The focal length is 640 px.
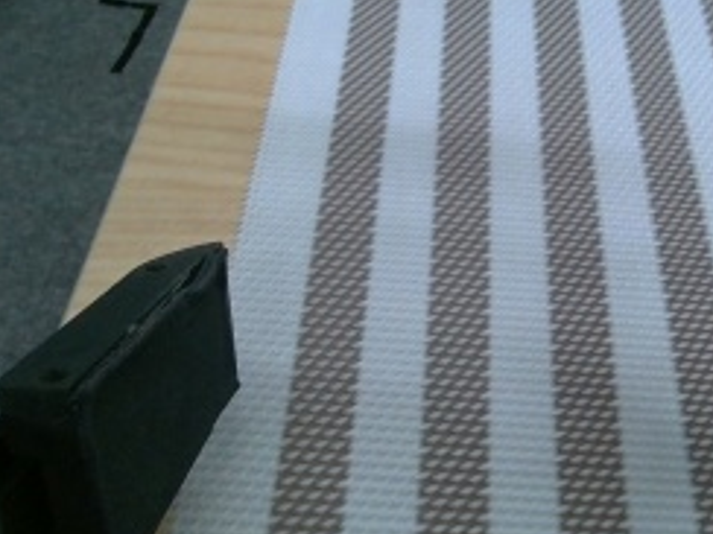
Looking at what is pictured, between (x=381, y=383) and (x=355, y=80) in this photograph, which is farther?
(x=355, y=80)

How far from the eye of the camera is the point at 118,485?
6.9 centimetres

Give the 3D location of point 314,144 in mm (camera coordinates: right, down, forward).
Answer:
(-8, -26, 135)

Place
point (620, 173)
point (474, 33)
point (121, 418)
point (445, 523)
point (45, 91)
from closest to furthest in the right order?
point (121, 418)
point (445, 523)
point (620, 173)
point (474, 33)
point (45, 91)

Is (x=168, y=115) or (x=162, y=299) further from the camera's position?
(x=168, y=115)

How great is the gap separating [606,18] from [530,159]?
51 mm

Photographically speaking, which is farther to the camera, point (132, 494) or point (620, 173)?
point (620, 173)

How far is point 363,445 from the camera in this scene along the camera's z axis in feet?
0.347

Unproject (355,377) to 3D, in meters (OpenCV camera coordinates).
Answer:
(0.000, 0.019, 0.111)

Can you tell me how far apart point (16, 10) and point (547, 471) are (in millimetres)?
1238

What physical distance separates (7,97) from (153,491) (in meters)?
1.090

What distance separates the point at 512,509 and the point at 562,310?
0.037 metres

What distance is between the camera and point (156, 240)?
12.6cm

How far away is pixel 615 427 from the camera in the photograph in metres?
0.104

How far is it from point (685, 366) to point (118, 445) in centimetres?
9.2

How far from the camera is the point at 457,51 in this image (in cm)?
14.7

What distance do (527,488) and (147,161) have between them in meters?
0.096

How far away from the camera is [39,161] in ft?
3.122

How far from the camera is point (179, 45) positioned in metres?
0.150

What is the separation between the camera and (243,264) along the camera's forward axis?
123mm

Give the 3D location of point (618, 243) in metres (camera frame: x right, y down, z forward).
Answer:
(0.052, -0.005, 0.121)

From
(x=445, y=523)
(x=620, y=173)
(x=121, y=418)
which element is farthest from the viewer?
(x=620, y=173)

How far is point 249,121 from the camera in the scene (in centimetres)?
13.9
